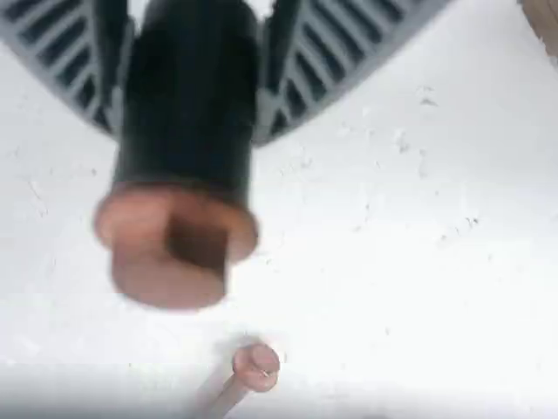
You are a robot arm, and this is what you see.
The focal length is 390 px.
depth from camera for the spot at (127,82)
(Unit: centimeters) 11.5 centimeters, roughly.
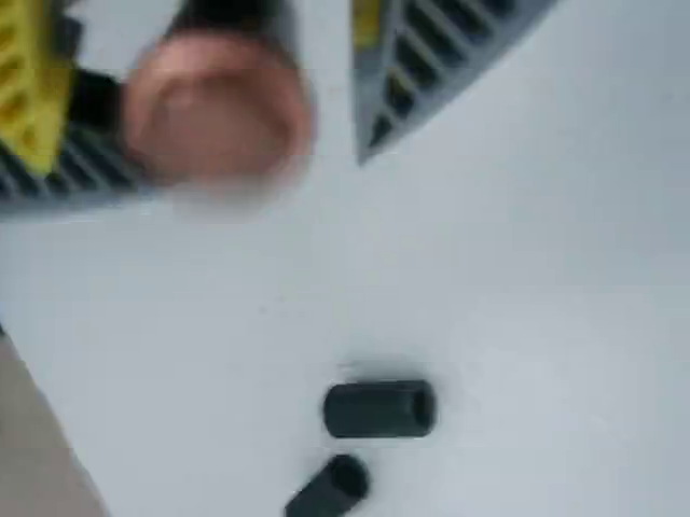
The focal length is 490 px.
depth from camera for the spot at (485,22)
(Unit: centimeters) 7.6 centimeters, roughly.
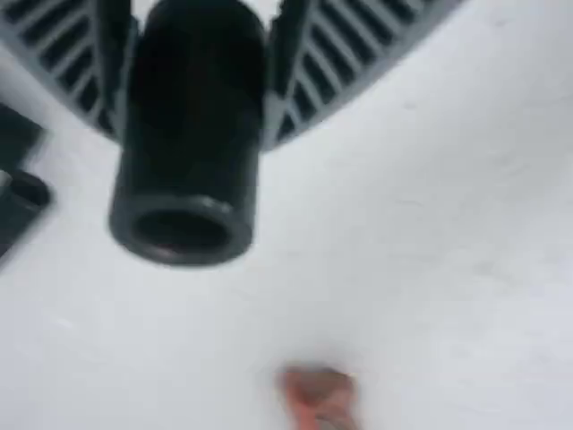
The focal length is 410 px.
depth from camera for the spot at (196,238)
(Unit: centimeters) 11.3 centimeters, roughly.
